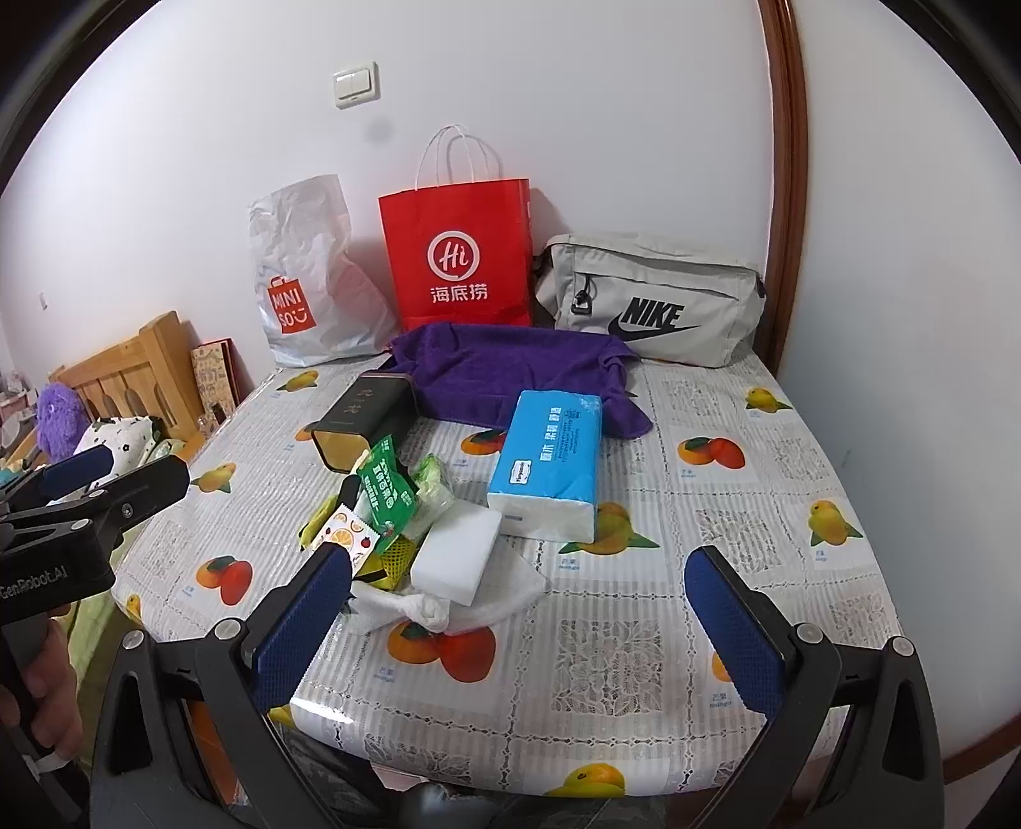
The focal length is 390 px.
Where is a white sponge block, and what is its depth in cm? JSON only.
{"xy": [457, 549], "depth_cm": 28.9}
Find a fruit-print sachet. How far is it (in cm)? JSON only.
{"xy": [348, 533], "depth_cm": 29.9}
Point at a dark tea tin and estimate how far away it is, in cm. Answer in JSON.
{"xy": [364, 421], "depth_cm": 38.9}
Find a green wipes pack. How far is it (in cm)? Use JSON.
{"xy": [385, 488], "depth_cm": 32.5}
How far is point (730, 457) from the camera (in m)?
0.403
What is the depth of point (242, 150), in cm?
51.9
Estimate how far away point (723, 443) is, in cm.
42.1
